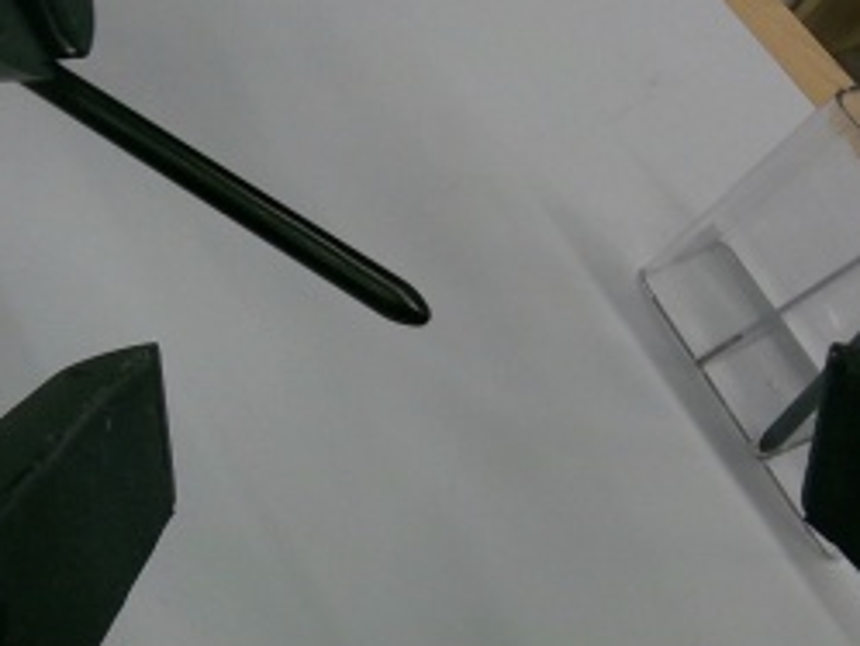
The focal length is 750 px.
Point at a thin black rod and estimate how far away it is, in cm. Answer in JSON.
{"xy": [67, 91], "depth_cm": 13.6}
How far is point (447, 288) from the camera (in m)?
0.26
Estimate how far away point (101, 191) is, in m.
0.23
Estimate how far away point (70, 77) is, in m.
0.14
